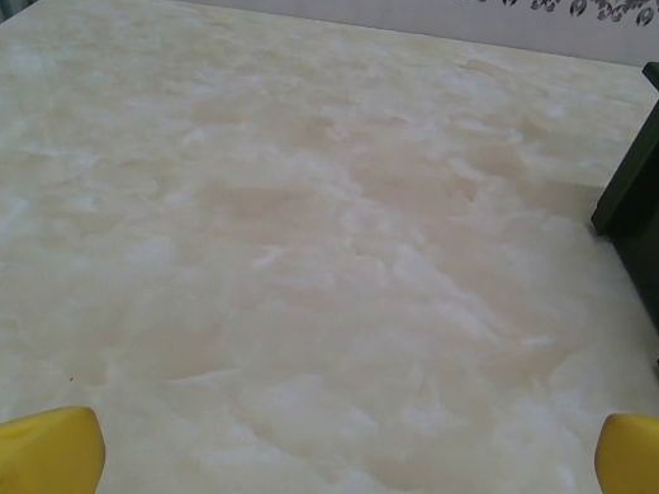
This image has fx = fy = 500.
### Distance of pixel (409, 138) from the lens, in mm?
308 millimetres

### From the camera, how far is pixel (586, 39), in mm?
438 millimetres

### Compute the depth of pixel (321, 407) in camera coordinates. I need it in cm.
17.0 centimetres

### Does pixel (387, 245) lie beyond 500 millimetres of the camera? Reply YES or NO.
NO

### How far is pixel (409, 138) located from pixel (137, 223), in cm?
16.8 centimetres

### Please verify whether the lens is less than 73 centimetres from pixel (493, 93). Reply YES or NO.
YES

